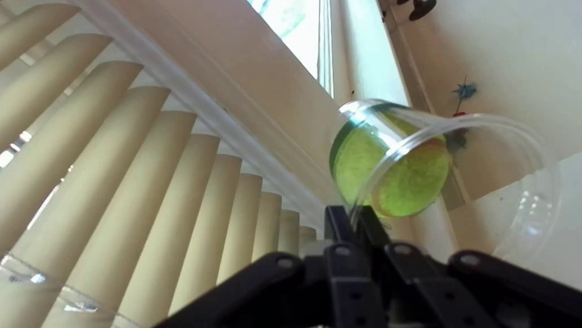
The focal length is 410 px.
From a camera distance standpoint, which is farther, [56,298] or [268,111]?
[268,111]

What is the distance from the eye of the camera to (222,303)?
0.10 metres

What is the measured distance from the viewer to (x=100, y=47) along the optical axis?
0.672ft

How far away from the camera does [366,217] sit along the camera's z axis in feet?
0.50

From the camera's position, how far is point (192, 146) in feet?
0.78

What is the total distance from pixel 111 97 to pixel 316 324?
14.6 cm

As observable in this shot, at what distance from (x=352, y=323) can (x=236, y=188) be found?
166 millimetres

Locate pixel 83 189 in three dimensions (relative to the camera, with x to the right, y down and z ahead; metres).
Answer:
(-0.083, 0.010, 0.162)

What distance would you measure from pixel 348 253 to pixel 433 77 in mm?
1083

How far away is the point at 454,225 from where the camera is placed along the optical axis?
1.536ft

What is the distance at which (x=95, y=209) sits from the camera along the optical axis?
0.16 metres

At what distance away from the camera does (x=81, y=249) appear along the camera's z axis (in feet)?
0.46

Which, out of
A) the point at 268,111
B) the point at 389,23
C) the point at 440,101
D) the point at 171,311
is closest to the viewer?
the point at 171,311

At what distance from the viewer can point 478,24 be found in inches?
44.94

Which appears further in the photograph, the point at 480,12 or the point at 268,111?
the point at 480,12

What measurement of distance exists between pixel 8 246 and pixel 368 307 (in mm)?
106

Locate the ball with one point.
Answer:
(410, 176)

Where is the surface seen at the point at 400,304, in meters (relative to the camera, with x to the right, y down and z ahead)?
(0.031, 0.039, 0.116)
